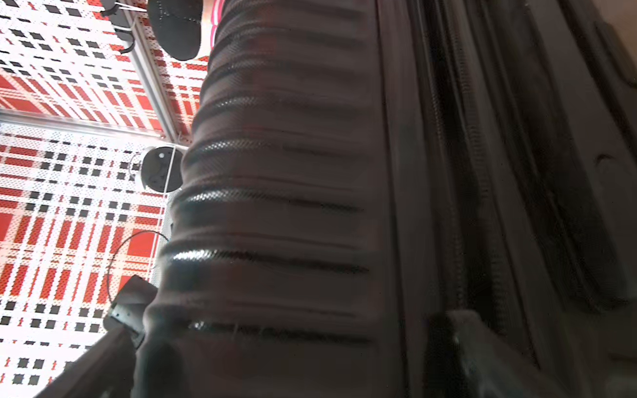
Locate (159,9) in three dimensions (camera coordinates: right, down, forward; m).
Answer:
(-0.233, -0.257, 0.435)

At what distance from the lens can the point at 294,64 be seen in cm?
10.7

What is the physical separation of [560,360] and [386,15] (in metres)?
0.118

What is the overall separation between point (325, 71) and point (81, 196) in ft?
3.395

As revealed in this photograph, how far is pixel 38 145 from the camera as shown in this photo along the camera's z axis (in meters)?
0.884

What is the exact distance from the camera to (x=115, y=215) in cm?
89.9

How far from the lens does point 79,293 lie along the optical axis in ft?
2.726

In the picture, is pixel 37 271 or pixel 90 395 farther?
pixel 37 271

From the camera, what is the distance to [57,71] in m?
0.688

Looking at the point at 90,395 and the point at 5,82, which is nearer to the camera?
the point at 90,395

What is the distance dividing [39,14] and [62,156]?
475 millimetres

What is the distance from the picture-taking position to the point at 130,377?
85mm

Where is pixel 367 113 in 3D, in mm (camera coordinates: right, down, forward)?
(16, -26, 108)

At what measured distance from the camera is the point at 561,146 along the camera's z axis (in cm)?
12.4

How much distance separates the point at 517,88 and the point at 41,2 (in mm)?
743

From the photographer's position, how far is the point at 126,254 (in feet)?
2.900

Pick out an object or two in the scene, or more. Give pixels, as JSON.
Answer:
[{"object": "zipper", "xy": [446, 129]}]

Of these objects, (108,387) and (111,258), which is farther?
(111,258)
